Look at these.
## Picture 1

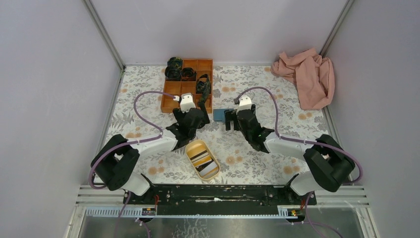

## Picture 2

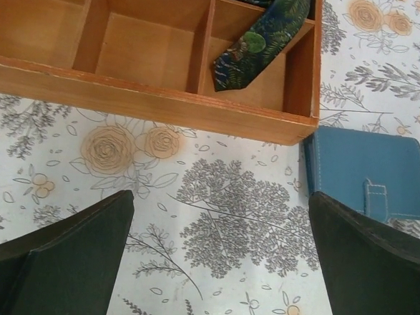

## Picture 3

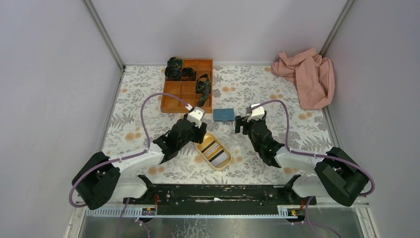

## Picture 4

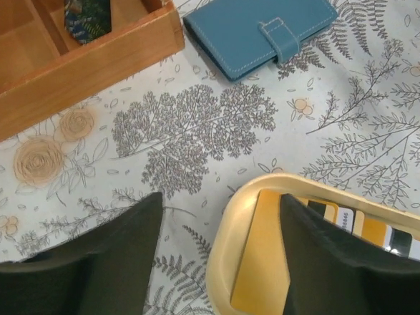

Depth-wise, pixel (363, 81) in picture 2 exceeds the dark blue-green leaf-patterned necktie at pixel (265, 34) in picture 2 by 5.8 cm.
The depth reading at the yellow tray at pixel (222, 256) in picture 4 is 21.6 cm.
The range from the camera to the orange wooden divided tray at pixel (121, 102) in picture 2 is 22.2 cm.
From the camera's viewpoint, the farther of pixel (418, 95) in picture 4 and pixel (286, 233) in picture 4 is pixel (418, 95) in picture 4.
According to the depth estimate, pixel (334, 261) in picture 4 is 7.2 cm from the camera.
